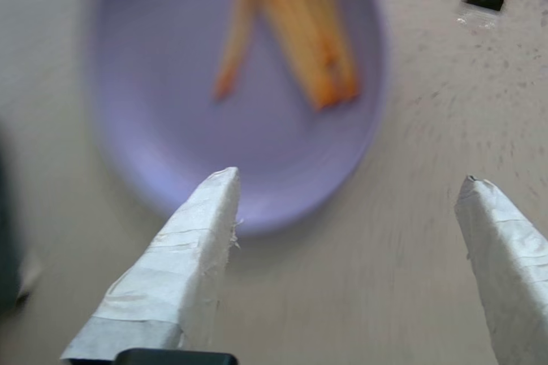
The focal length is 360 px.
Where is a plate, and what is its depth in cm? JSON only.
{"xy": [189, 124], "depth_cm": 27.8}
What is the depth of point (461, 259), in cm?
24.7
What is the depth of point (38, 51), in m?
0.274
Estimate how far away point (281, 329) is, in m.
0.289
